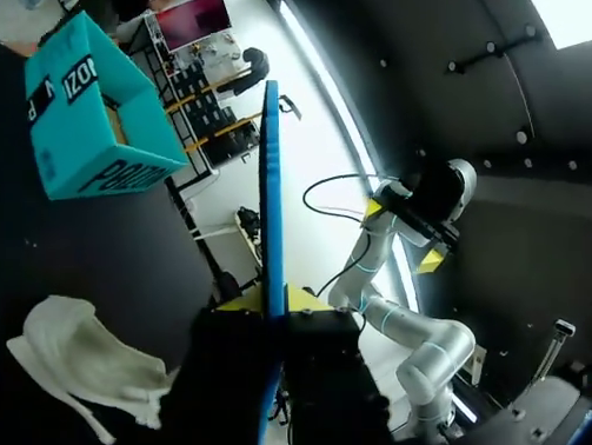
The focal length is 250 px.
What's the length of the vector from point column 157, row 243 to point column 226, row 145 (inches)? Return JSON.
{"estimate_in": 91.5}

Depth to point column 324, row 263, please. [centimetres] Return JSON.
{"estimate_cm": 353.4}

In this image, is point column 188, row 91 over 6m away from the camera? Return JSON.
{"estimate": false}

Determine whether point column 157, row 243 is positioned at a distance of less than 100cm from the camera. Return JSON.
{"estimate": true}

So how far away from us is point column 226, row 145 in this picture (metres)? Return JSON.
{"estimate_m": 2.652}

